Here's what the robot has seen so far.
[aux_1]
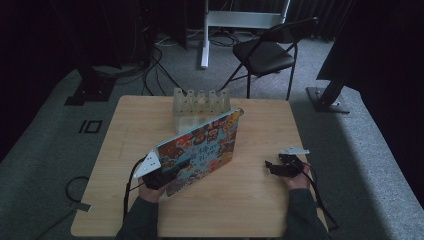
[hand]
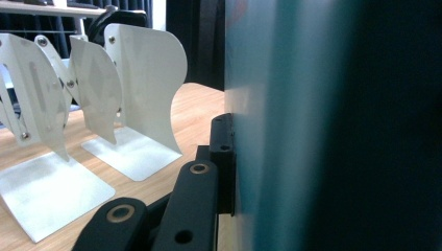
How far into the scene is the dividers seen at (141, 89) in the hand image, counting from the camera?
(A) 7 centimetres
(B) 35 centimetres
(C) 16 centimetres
B
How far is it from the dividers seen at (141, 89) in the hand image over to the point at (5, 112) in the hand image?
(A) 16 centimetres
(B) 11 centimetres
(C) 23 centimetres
A
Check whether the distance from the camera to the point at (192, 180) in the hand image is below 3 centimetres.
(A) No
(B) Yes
A
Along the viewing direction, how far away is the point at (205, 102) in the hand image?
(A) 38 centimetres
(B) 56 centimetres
B
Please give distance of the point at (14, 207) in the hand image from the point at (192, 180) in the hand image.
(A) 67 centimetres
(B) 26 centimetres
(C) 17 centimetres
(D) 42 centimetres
B
